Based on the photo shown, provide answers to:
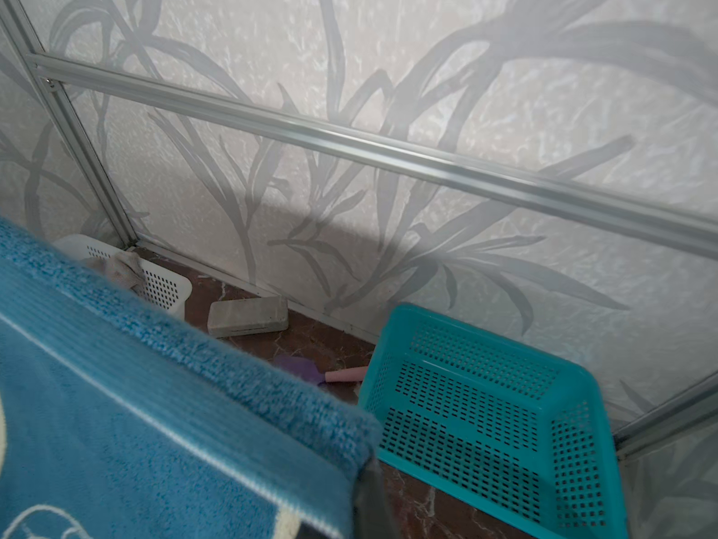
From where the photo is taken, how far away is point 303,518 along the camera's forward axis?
2.42 inches

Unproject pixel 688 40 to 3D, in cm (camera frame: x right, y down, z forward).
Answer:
(28.4, -18.6, 28.3)

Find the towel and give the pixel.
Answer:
[131, 399]

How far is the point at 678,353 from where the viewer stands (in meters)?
0.462

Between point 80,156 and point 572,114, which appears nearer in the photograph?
point 572,114

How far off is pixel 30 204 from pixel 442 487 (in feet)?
3.009

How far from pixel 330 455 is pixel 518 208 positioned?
1.406 ft

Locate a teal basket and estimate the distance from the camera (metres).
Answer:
(485, 412), 0.577 metres

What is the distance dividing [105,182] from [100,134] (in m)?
0.127

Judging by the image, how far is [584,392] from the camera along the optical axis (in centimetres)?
52.3

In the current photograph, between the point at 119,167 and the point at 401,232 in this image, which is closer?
the point at 401,232

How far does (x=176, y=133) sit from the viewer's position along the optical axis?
56.0cm

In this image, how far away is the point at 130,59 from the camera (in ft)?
1.638

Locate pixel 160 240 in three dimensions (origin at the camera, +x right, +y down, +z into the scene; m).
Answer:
(-0.535, -0.073, 0.798)

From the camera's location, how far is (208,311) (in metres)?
0.669

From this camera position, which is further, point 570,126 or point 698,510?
point 698,510

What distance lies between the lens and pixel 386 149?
412mm

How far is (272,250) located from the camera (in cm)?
66.1

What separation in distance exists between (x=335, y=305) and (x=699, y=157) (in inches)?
22.39

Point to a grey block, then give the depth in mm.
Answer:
(249, 317), 629 mm
